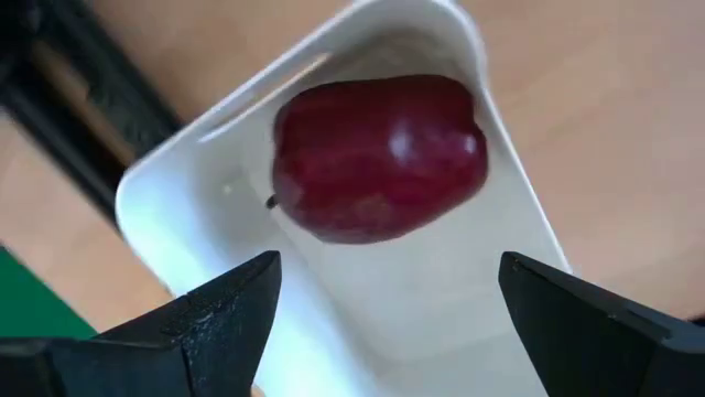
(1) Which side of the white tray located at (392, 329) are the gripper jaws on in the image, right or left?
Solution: Left.
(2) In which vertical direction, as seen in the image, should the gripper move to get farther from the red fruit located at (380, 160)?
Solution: Down.
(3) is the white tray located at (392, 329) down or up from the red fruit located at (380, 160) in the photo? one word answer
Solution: Down.
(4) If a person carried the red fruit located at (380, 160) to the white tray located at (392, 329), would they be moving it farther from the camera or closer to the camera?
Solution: Farther.
